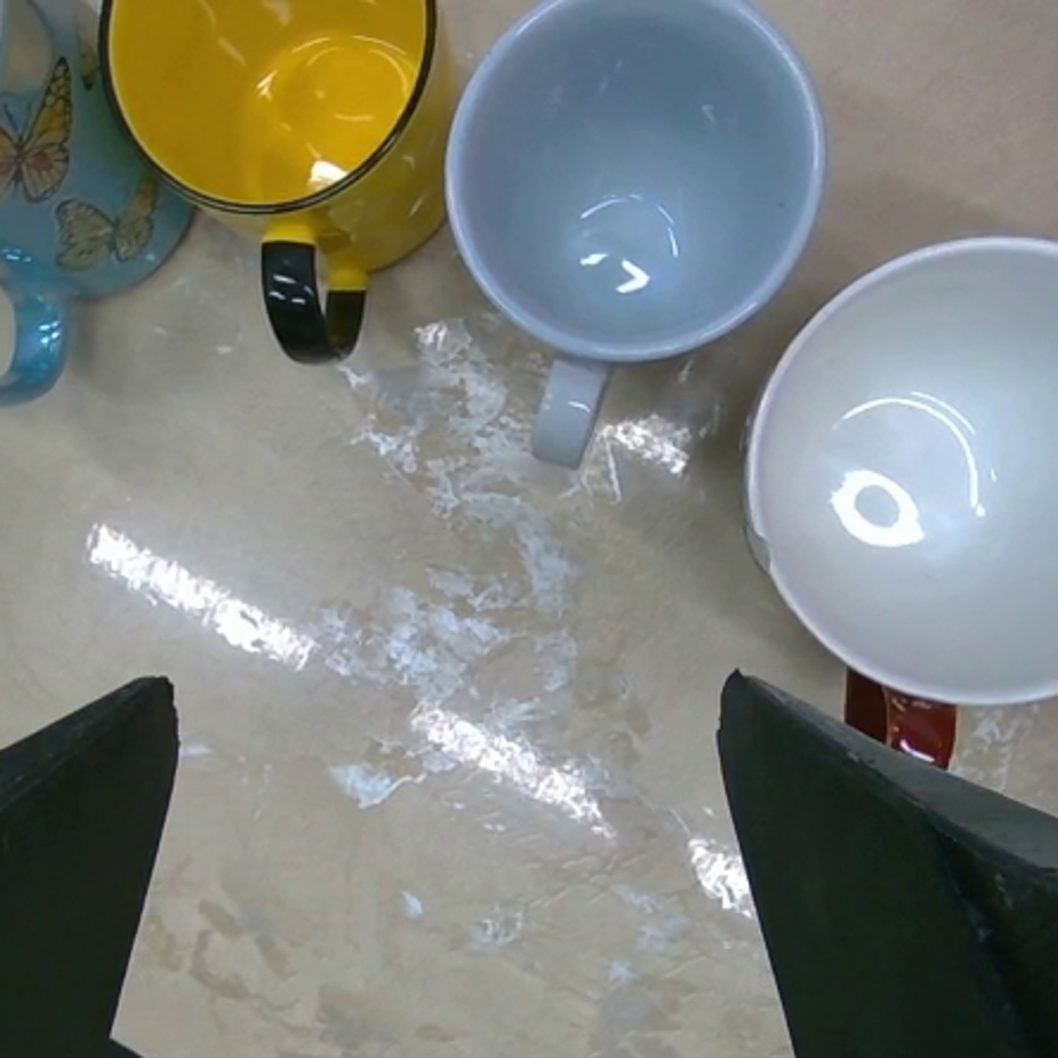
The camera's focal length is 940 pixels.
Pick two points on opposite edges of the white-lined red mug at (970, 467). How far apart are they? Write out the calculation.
Physical span: about 11.0 cm
Edge pixels: (970, 241), (970, 704)
Apparent span = 704 - 241 = 463 px
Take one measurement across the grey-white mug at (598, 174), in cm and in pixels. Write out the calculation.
Physical span: about 8.5 cm
Edge pixels: (493, 51), (731, 330)
Apparent span = sqrt((731 - 493)^2 + (330 - 51)^2) = 367 px
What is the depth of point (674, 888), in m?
0.322
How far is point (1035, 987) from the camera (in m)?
0.068
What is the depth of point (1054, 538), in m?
0.259
